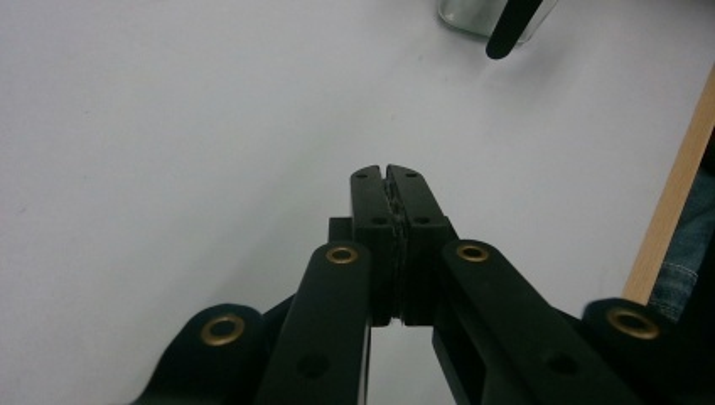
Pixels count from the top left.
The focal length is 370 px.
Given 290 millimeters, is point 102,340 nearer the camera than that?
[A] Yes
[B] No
[A] Yes
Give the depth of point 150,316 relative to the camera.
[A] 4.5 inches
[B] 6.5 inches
[B] 6.5 inches
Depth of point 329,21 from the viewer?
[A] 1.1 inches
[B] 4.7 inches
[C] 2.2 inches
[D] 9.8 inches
[D] 9.8 inches
